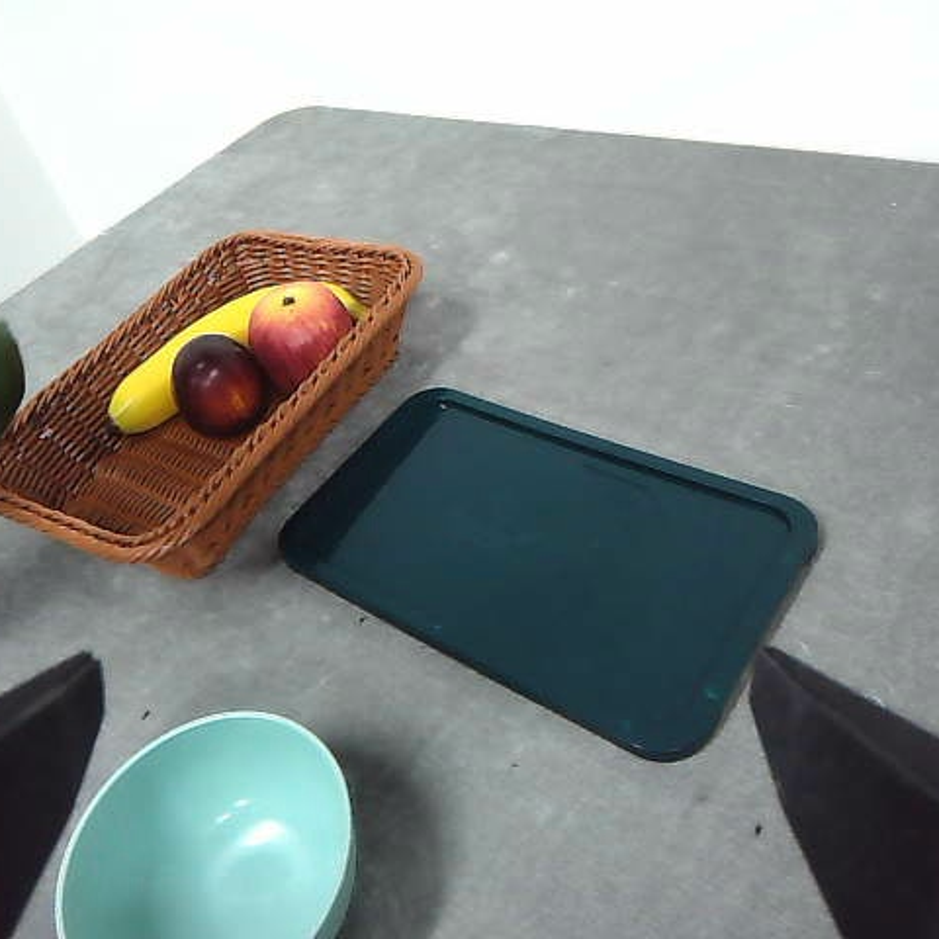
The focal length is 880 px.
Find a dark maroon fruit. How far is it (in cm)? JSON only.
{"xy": [220, 384], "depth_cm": 57.0}
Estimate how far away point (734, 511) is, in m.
0.474
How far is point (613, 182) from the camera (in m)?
0.757
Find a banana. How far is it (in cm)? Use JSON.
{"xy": [145, 396], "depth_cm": 60.0}
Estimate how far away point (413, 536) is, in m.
0.512
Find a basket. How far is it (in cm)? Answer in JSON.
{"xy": [81, 480], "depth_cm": 60.4}
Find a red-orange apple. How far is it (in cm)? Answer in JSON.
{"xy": [290, 329], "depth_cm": 57.9}
